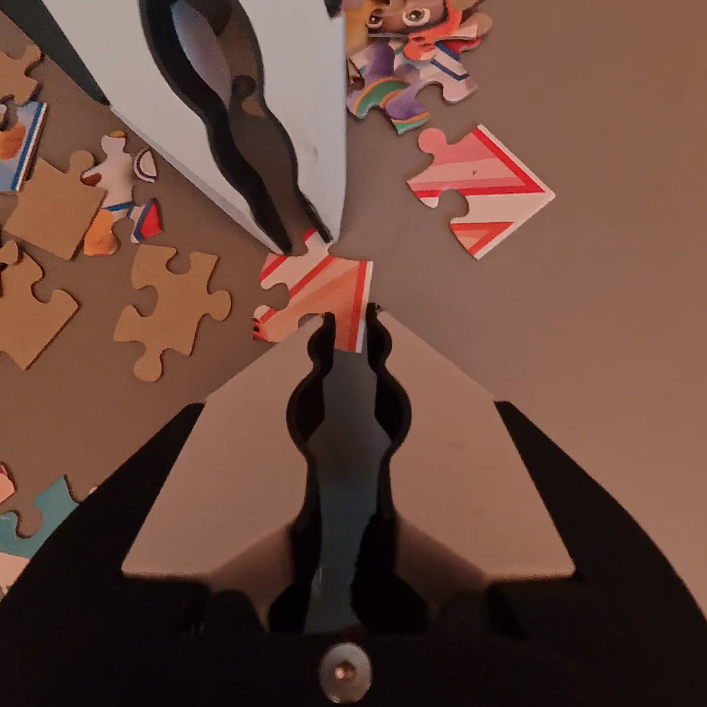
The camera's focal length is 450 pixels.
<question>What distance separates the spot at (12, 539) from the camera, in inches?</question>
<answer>The depth is 6.4 inches.</answer>
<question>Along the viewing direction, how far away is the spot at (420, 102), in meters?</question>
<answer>Close to 0.169 meters.</answer>
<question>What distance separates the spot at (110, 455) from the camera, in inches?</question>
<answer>I'd say 6.4 inches.</answer>
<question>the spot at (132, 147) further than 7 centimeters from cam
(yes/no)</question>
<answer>Yes</answer>
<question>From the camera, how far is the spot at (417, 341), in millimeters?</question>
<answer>About 115 millimeters from the camera.</answer>
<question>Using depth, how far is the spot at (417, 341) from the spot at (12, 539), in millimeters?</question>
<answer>roughly 162 millimeters</answer>
